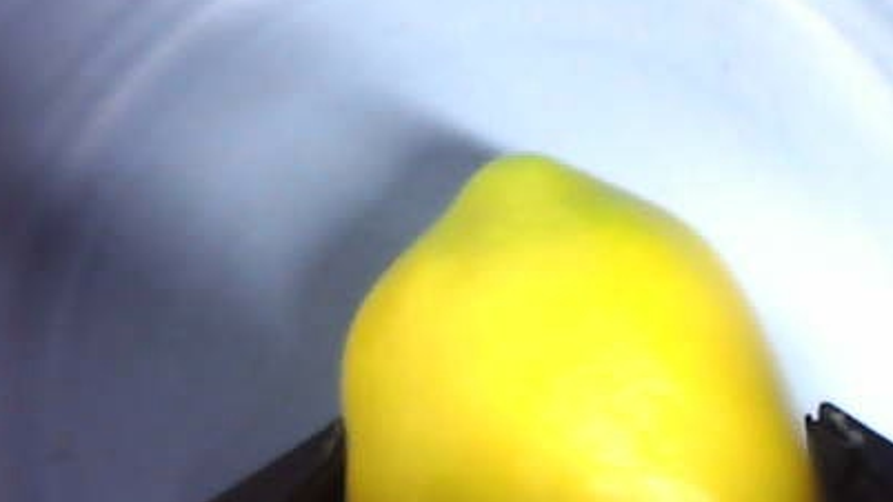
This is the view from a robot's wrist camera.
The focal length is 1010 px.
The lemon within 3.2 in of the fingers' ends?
Yes.
